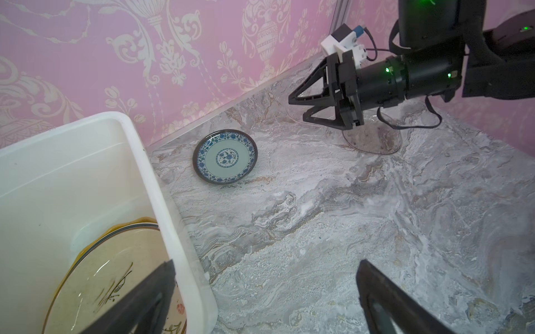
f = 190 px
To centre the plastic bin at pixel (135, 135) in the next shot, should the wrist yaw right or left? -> left
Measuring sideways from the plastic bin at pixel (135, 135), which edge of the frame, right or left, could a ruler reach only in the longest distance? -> right
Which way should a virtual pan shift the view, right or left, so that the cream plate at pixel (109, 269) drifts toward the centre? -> left
